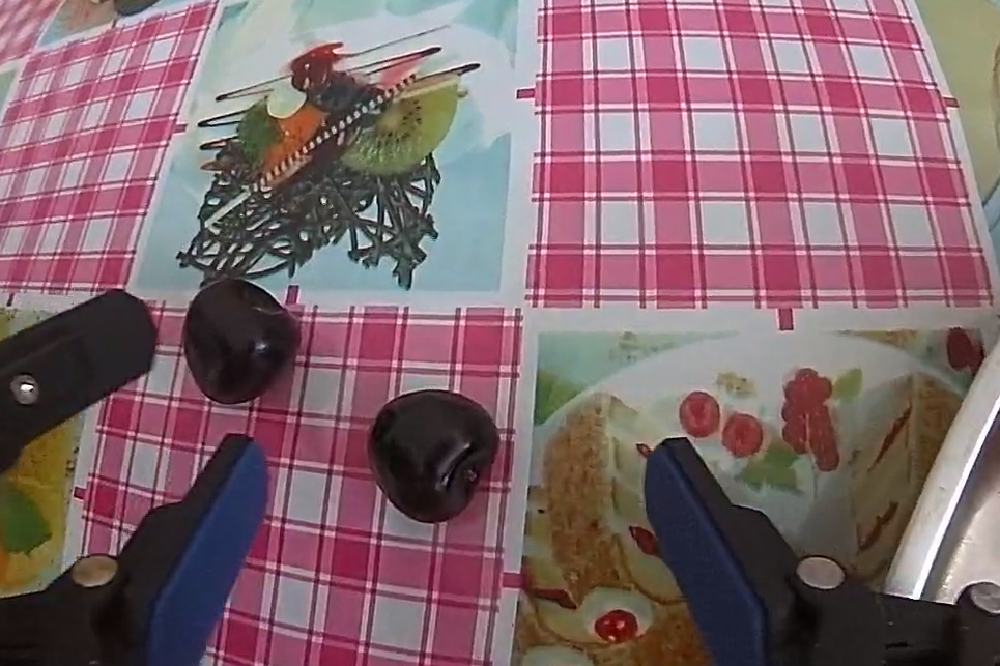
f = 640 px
Before I pick it up, is the dark plum at (435, 441) wider than 5 cm? Write 1 for yes and 0 for no.

0

From where this photo was taken, how far away is the dark plum at (435, 441)?

About 12.2 cm.

